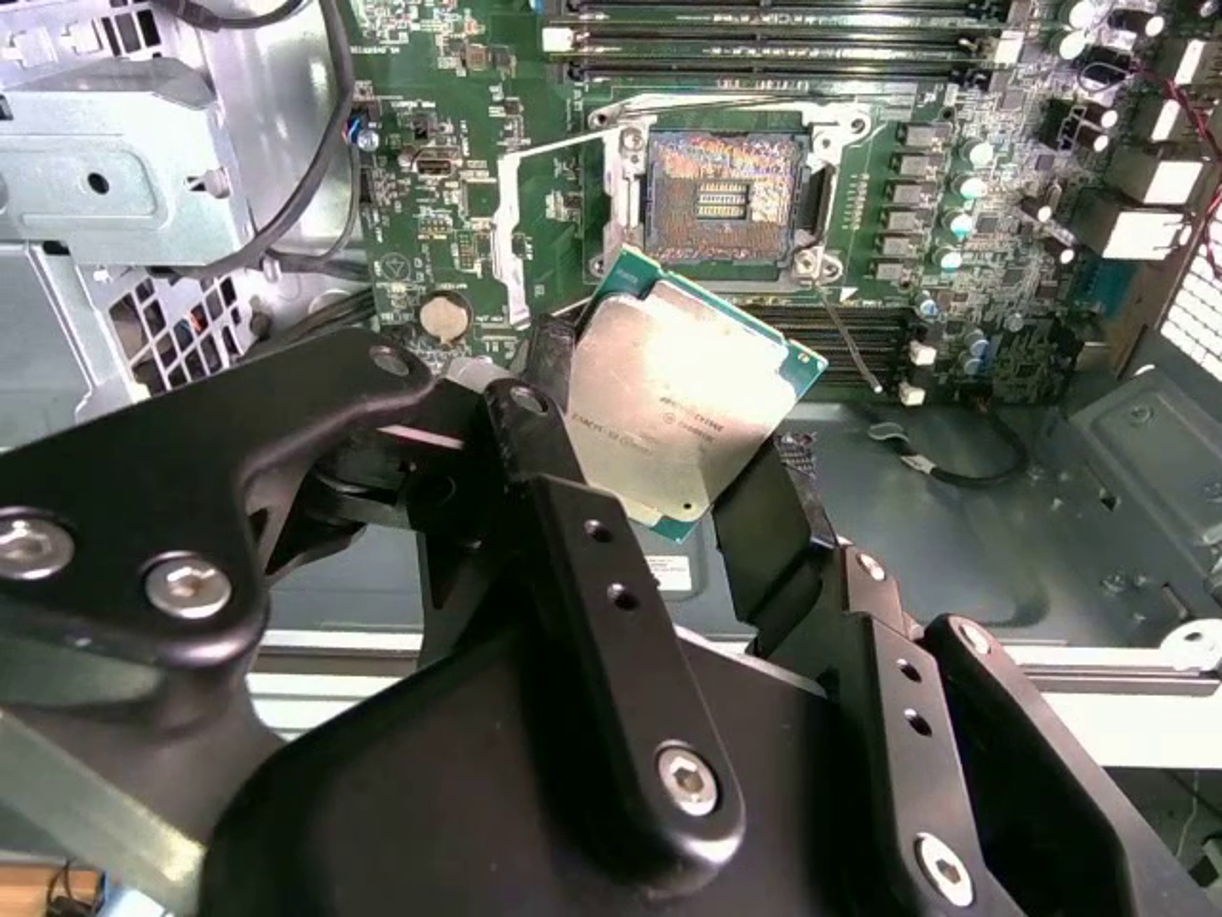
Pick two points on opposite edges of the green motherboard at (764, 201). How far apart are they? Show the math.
True span ≈ 29.9 cm
Edges: (363, 201), (1190, 201)
Span in the image = 1190 − 363 = 827 px
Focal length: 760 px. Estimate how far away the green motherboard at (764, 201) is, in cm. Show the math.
Depth = focal length × true span / span in the image = 760 × 29.9 / 827 = 27.5 cm
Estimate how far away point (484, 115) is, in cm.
27.6
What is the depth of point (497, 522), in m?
0.097
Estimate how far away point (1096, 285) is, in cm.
30.1
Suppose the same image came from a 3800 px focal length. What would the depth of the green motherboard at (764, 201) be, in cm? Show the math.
Depth = focal length × true span / span in the image = 3800 × 29.9 / 827 = 137.4 cm
